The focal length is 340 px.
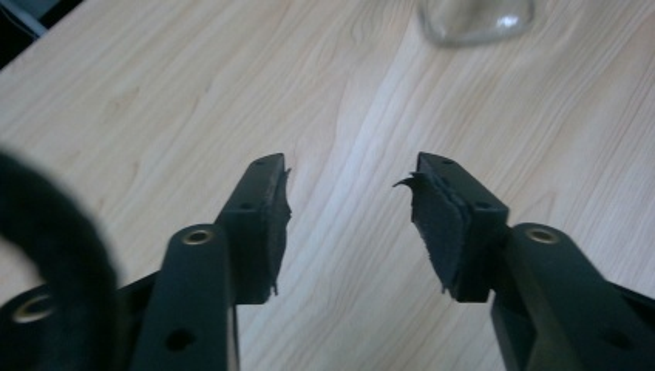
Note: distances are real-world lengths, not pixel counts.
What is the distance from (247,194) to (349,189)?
0.109 metres

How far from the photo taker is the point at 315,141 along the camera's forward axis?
0.210 meters

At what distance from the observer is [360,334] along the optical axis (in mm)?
156

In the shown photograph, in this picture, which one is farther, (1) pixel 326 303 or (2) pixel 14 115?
(2) pixel 14 115

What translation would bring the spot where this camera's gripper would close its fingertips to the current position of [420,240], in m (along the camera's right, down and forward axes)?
(0.037, 0.025, 0.056)

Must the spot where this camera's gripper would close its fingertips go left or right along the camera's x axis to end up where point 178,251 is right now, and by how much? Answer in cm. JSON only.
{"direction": "left", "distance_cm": 4.1}

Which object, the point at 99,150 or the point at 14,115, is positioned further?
the point at 14,115

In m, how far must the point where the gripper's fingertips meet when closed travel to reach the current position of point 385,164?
0.084

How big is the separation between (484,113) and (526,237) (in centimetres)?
13.7

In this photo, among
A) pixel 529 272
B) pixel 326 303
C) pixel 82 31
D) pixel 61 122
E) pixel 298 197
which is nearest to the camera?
pixel 529 272

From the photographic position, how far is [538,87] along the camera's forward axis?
191 mm

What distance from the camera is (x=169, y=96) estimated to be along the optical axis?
261 millimetres

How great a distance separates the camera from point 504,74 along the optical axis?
0.654 feet

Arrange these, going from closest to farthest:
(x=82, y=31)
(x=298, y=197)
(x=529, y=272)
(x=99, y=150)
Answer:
(x=529, y=272), (x=298, y=197), (x=99, y=150), (x=82, y=31)

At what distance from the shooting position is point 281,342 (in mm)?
162

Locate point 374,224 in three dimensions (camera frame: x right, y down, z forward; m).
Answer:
(0.025, 0.021, 0.177)

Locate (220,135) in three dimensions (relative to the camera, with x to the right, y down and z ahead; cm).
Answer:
(-7.4, -3.5, 23.1)

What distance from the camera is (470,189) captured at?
0.083 metres

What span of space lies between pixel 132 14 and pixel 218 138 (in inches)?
8.11

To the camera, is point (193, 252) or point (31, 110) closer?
point (193, 252)

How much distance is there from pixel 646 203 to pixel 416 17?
174 millimetres

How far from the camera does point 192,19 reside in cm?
30.1

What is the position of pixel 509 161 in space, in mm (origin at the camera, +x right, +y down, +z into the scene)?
(95, -13, 176)

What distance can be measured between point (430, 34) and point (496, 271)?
0.640 feet

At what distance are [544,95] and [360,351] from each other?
170 mm

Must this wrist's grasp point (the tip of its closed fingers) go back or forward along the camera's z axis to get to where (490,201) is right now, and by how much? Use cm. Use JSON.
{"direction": "back", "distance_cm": 3.4}

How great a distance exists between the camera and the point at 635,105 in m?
0.173
